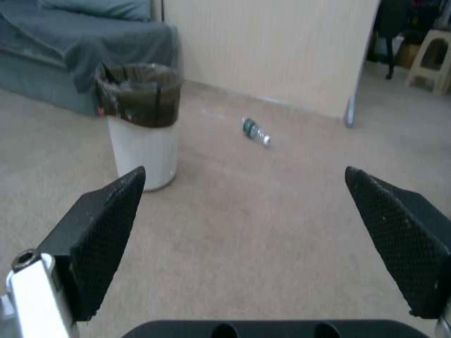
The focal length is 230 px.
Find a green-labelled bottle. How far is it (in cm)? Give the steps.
Position in the image: (255, 130)
Endpoints: (242, 120), (269, 147)
Size in pixels = sqrt((269 - 242)**2 + (147 - 120)**2) = 38 px
Actual size ~ 16.6 cm
Depth = focal length * actual size / size in pixels = 230 * 16.6 / 38 = 100.5 cm
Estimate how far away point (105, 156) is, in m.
0.86
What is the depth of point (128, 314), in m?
0.42
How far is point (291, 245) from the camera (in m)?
0.57
